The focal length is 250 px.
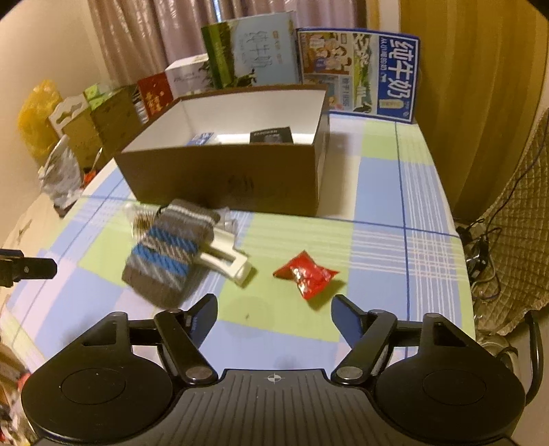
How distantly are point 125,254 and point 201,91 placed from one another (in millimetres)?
452

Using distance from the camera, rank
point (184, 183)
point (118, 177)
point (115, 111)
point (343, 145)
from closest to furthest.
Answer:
point (184, 183)
point (343, 145)
point (118, 177)
point (115, 111)

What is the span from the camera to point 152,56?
122.0 cm

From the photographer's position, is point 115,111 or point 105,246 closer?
point 105,246

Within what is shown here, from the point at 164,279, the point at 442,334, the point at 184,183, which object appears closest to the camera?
the point at 442,334

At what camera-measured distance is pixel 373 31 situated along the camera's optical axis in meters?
0.384

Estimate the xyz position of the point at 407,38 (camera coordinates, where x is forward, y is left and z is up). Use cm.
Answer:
(36.5, -28.3, 42.2)

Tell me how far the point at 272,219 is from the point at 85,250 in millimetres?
350

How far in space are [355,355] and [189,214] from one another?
305mm

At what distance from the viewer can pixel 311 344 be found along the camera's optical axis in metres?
0.246

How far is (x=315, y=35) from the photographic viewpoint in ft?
1.428

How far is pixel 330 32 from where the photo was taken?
41.9cm

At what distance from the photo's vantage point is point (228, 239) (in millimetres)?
316

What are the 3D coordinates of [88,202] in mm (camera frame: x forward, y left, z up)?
(486, 441, 81)

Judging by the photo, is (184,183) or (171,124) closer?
(184,183)

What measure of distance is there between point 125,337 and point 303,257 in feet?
0.784

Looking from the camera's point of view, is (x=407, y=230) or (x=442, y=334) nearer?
(x=442, y=334)

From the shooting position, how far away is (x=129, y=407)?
40 millimetres

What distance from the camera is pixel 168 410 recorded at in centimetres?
4.2

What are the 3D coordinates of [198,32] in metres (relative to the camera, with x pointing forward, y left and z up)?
(1.137, 0.462, 1.238)

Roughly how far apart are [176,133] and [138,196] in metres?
0.188

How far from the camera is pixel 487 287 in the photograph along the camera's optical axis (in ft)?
1.770

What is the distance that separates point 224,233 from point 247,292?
78 millimetres
